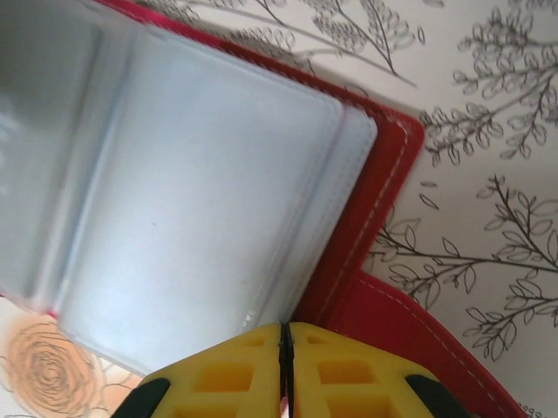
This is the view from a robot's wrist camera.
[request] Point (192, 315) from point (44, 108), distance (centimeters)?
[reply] 7.6 centimeters
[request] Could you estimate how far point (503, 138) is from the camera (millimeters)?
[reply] 83 millimeters
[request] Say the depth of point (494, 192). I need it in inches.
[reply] 3.3 inches
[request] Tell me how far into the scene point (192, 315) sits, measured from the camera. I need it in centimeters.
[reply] 9.9 centimeters
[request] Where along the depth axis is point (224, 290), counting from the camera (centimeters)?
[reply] 9.5 centimeters
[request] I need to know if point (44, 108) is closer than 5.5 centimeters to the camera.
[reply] no
